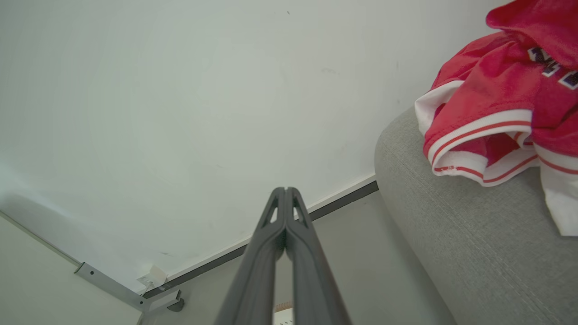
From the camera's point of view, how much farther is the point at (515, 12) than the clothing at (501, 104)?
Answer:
Compared with the clothing at (501, 104), the point at (515, 12) is farther from the lens by 0.029 metres.
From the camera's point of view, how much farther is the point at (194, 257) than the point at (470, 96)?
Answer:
Compared with the point at (470, 96), the point at (194, 257) is farther from the lens by 0.757 metres.
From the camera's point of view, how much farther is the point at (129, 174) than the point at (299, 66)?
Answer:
Compared with the point at (299, 66), the point at (129, 174) is farther from the lens by 0.159 metres.
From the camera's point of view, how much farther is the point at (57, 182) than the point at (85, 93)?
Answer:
Compared with the point at (85, 93), the point at (57, 182) is farther from the lens by 0.150 metres.
